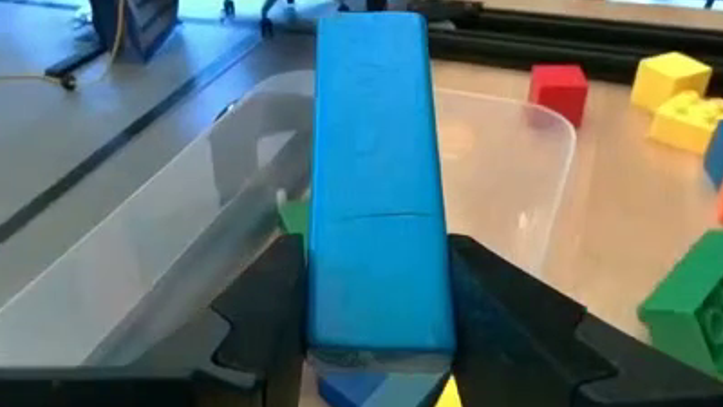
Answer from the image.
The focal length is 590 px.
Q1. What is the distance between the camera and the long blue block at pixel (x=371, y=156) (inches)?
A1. 4.2

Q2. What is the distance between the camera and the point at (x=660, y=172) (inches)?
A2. 13.7

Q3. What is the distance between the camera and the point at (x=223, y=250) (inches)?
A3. 10.8

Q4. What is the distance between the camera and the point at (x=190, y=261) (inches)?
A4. 10.2

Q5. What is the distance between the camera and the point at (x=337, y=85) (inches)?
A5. 4.6

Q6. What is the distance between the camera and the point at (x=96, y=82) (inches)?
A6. 96.2

